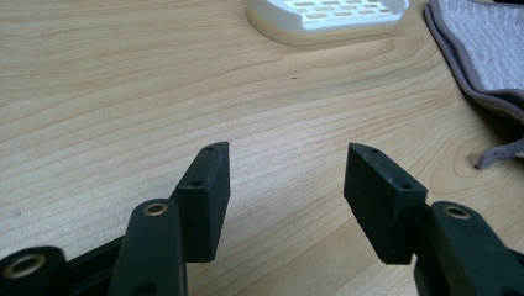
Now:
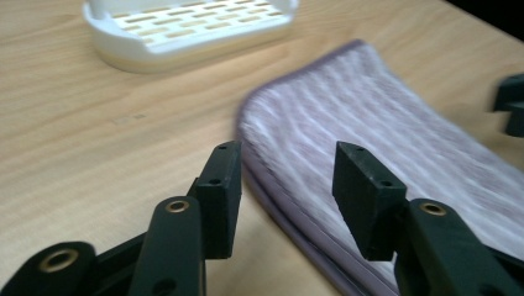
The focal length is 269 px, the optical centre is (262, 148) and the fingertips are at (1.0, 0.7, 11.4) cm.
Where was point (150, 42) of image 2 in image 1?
[302, 18]
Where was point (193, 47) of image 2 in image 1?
[331, 28]
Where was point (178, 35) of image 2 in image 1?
[315, 16]
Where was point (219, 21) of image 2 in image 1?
[343, 10]
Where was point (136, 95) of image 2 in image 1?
[287, 61]
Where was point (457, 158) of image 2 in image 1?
out of view
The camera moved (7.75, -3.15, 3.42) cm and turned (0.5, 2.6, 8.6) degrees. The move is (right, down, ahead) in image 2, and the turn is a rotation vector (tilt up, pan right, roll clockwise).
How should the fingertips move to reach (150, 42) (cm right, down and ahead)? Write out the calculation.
Same point in image 1: (302, 18)
Lens distortion: small
Without the rotation = (302, 18) rotated by (-0.5, -2.6, -8.6) degrees = (270, 18)
Disparity in x = 270 − 150 = 120 px
Pixels from centre = 270 − 262 = 8 px
Depth = (focal length × move right − pixels from centre × move ahead) / disparity = (269 × 7.75 − 8 × 3.42) / 120 = (2084.75 − 27.36) / 120 = 2057.39 / 120 = 17.1 cm
Right of the camera = (x − centre x) × depth / focal length = (150 − 262) × 17.1 / 269 = -7.1 cm
Down from the camera = (y − centre y) × depth / focal length = (42 − 148) × 17.1 / 269 = -6.7 cm
Offset = (right, down, depth) − fingertips = (-7.1, -6.7, 17.1) − (1.0, 0.7, 11.4) = (-8.1, -7.4, 5.7) cm
Between the fingers? no
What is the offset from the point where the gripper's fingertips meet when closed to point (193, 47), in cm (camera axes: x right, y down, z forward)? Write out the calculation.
Same point in image 1: (331, 28)
Lens distortion: small
Without the rotation = (331, 28) rotated by (-0.5, -2.6, -8.6) degrees = (300, 24)
Disparity in x = 300 − 193 = 107 px
Pixels from centre = 300 − 262 = 38 px
Depth = (focal length × move right − pixels from centre × move ahead) / disparity = (269 × 7.75 − 38 × 3.42) / 107 = (2084.75 − 129.96) / 107 = 1954.79 / 107 = 18.3 cm
Right of the camera = (x − centre x) × depth / focal length = (193 − 262) × 18.3 / 269 = -4.7 cm
Down from the camera = (y − centre y) × depth / focal length = (47 − 148) × 18.3 / 269 = -6.9 cm
Offset = (right, down, depth) − fingertips = (-4.7, -6.9, 18.3) − (1.0, 0.7, 11.4) = (-5.7, -7.6, 6.9) cm
Between the fingers? no
